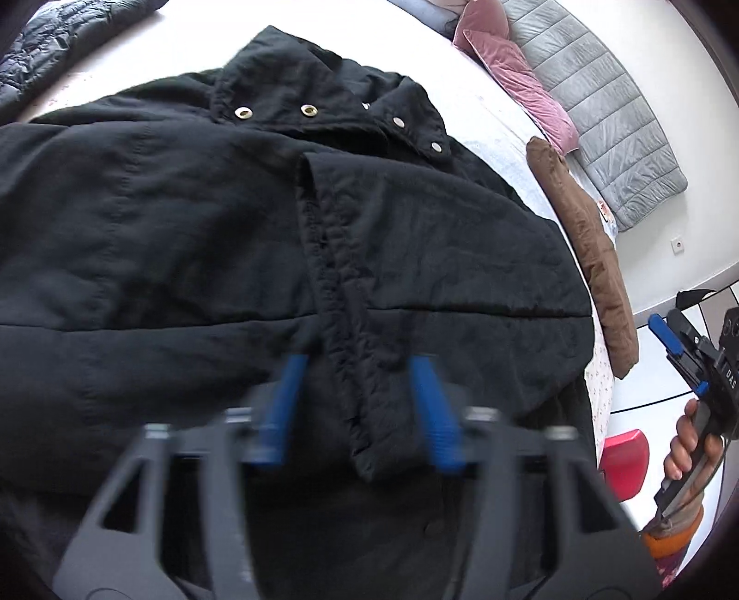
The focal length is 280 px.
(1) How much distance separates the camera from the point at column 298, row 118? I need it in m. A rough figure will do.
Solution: 0.16 m
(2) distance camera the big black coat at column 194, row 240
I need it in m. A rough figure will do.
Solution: 0.10 m
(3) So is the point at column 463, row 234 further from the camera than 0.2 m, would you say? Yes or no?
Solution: No
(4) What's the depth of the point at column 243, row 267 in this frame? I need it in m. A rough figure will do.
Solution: 0.11 m
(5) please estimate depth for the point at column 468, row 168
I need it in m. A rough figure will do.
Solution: 0.26 m
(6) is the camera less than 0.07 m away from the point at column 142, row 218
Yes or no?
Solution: No
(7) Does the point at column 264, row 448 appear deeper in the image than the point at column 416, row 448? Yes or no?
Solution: No
